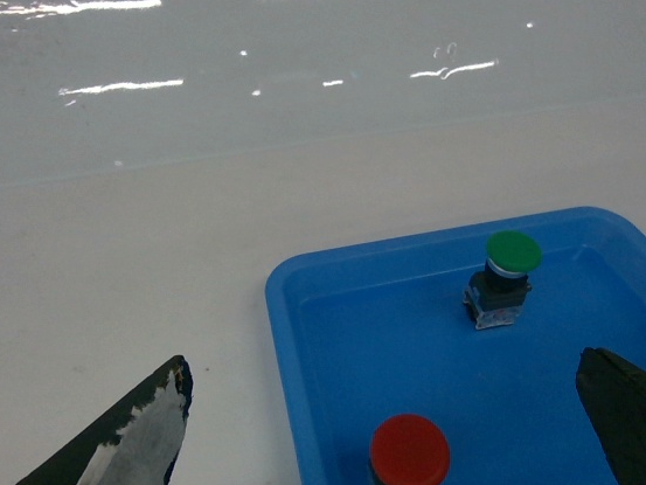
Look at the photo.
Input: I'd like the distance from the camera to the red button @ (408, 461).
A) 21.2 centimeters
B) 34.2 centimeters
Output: A
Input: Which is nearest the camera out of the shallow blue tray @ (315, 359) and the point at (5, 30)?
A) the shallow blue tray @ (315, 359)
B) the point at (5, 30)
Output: A
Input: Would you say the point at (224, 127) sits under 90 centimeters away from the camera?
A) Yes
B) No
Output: A
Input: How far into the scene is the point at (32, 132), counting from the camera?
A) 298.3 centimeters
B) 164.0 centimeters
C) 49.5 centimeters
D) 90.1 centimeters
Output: C
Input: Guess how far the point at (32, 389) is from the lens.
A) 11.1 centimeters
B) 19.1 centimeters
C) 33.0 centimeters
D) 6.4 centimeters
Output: C
